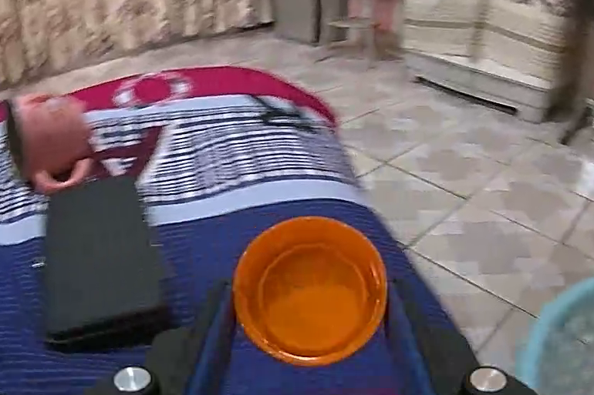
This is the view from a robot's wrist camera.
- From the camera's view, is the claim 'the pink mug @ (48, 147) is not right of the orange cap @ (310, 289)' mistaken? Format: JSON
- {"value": "no"}
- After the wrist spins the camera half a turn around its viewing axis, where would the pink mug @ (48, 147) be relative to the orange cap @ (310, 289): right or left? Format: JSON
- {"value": "right"}
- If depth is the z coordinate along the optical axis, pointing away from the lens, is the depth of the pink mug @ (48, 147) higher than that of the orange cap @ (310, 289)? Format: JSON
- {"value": "yes"}
